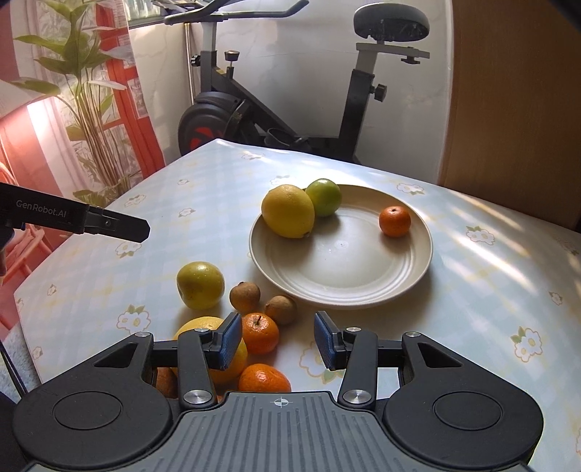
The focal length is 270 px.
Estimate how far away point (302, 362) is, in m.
0.211
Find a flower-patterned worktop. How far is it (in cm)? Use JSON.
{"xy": [490, 276], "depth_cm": 23.8}
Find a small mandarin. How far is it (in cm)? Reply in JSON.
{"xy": [395, 220], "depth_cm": 28.1}
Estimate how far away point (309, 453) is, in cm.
4.0
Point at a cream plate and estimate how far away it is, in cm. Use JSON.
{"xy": [418, 269], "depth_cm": 23.8}
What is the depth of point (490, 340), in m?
0.187
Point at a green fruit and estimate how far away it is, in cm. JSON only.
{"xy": [324, 197], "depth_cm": 31.5}
